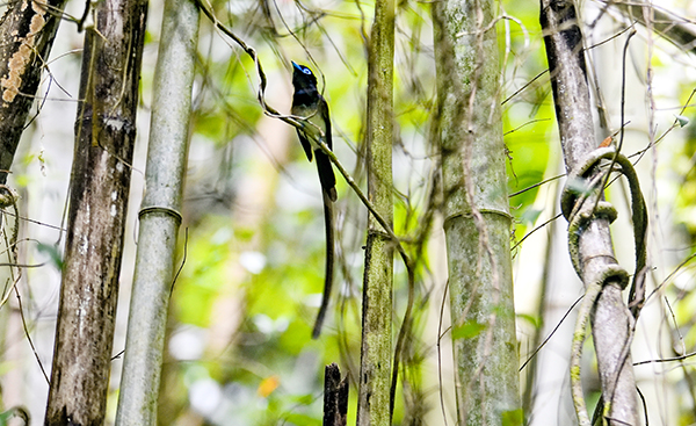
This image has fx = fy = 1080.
Taking its longest dimension, the bird @ (311, 147) measures about 1 foot.
The bird @ (311, 147) sits 4 feet from the camera.
